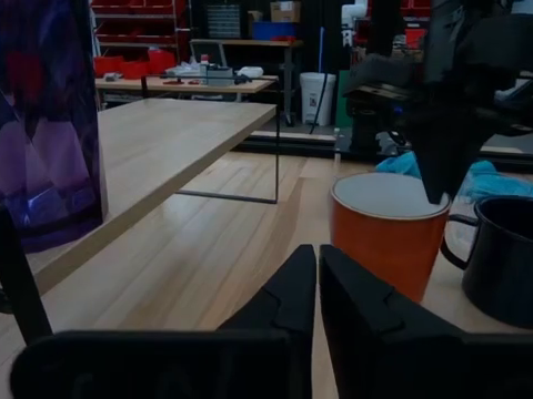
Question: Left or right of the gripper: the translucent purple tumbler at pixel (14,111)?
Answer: Left.

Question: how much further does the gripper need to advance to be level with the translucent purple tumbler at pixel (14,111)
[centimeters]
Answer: Around 3.8 centimeters.

